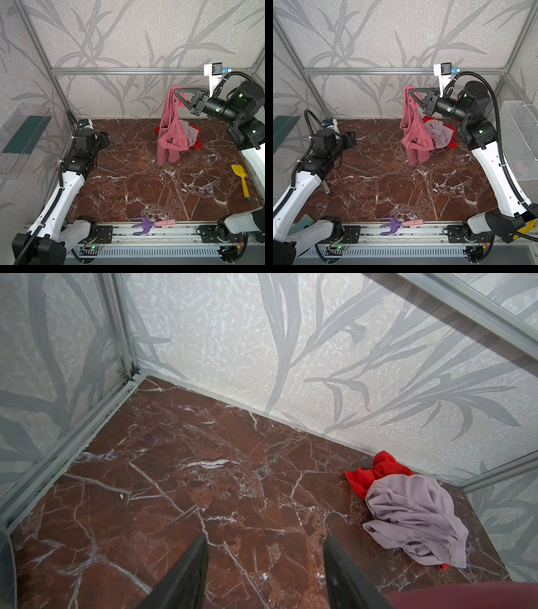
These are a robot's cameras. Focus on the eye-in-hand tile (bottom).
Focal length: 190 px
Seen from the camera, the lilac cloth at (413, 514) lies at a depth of 39.0 centimeters.
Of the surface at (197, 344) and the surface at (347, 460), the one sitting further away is the surface at (347, 460).
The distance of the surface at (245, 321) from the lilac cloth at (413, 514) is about 52.2 centimeters.
